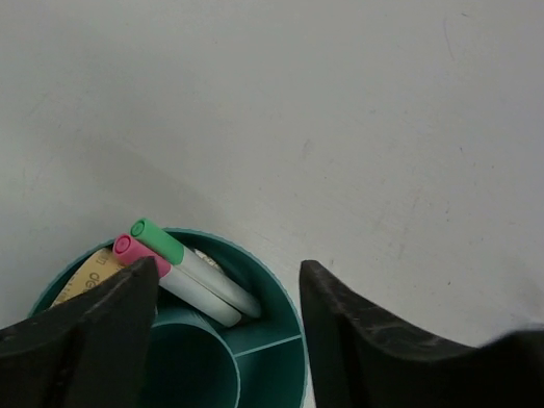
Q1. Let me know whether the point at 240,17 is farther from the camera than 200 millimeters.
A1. yes

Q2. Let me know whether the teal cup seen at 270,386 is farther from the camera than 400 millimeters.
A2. no

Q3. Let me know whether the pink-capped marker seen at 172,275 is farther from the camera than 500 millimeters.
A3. no

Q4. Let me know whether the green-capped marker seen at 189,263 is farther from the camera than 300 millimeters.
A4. no

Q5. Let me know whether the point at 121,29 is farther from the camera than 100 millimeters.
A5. yes

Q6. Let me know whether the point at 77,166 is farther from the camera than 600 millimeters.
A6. no

